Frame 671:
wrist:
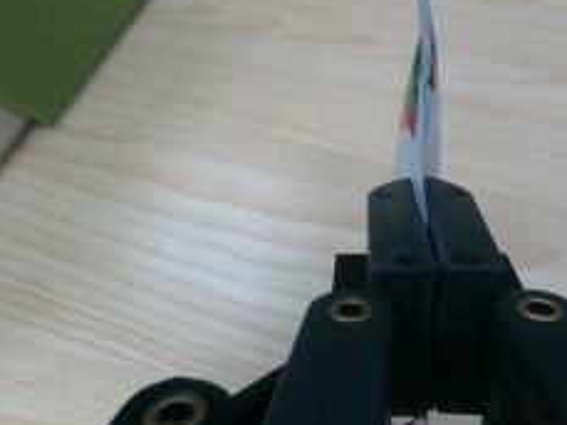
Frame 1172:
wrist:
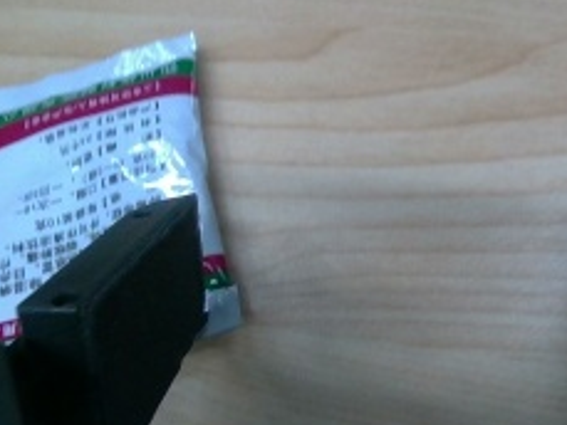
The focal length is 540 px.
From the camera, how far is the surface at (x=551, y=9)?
13.9 centimeters

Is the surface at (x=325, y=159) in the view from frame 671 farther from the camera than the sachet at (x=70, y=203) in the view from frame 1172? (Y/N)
Y

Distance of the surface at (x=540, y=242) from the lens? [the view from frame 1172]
10.7 centimeters

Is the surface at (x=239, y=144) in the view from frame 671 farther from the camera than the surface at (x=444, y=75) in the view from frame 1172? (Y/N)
Y

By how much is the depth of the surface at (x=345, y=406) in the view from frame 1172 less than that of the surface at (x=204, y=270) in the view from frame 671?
10.4 centimeters

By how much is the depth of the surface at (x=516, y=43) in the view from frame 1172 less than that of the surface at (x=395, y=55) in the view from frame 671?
12.5 centimeters

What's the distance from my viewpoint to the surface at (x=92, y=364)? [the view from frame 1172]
6.6 centimeters

